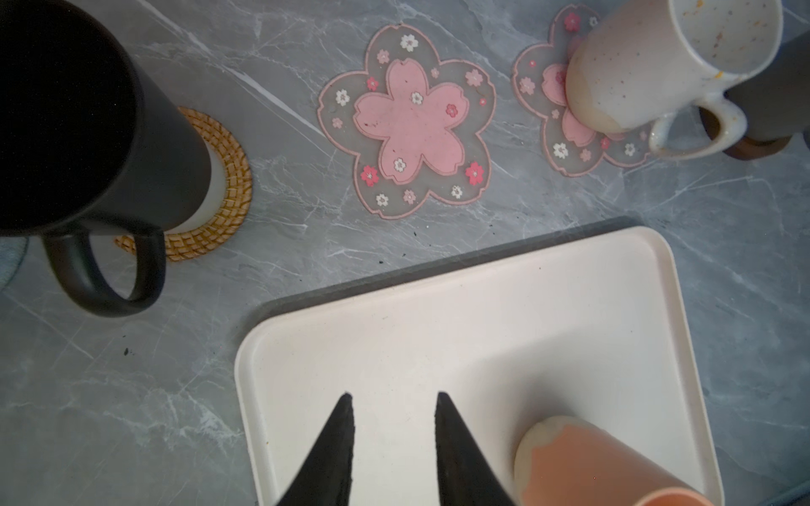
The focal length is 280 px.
* **required lateral move for the tray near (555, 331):** right
* **fingertip-to-tan rattan coaster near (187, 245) distance:** 20 cm
* **the tray depth along approach from the gripper tips:** 13 cm
